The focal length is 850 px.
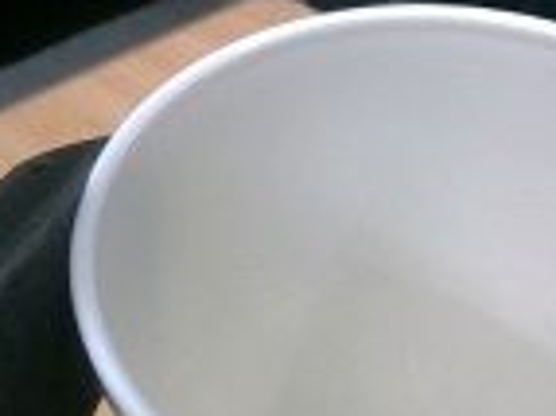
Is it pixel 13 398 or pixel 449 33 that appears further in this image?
pixel 449 33

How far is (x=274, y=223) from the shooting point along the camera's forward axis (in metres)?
0.12

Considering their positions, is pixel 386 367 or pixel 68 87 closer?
pixel 386 367

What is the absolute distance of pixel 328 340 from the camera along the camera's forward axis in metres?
0.14

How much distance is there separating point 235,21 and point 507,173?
0.45 metres

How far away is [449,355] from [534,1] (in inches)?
54.68

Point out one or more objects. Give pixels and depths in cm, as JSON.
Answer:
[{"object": "white paper cup", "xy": [452, 332], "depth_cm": 14.0}]

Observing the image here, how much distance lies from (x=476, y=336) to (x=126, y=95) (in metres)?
0.38

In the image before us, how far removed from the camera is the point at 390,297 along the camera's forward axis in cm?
13.8

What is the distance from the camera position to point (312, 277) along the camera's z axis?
0.430 feet

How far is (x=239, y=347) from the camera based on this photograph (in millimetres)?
126

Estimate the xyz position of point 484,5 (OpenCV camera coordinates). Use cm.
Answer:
(37.0, -36.1, 146.9)

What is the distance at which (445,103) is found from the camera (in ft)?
0.38

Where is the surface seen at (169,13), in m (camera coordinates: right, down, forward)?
(-0.179, -0.325, 1.409)

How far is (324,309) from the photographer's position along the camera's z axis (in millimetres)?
136

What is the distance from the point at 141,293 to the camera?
0.09m

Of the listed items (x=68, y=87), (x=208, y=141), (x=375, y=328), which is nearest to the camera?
(x=208, y=141)

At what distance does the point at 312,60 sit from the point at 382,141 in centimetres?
1.9
